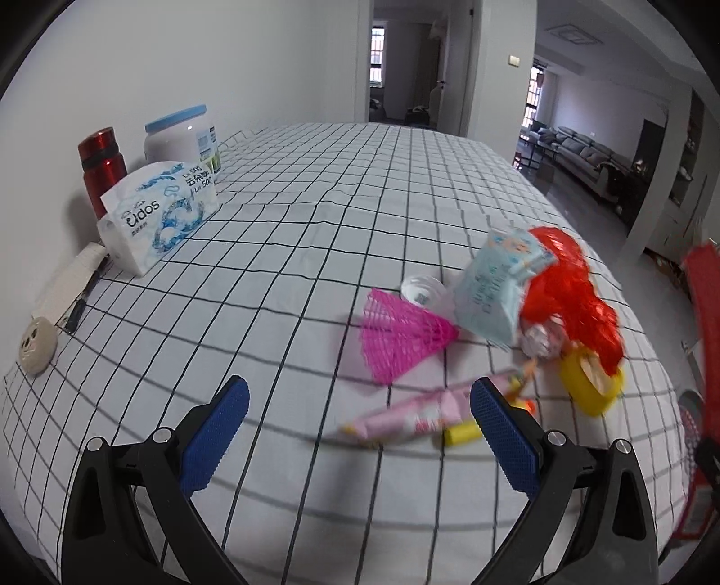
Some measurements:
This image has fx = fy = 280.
depth offset point (280,80) relative to point (303,415) (mm) ... 708
point (230,146) depth (mm) ... 644
point (435,222) distance to camera (mm) ... 339
camera distance difference point (477,125) vs point (539,492) (mm) ... 1590
depth to point (262,271) (mm) ... 261
Euclidean point (303,415)–point (435,222) (mm) ... 281
estimated 3D distance, point (262,271) to point (477,125) (mm) ... 2121
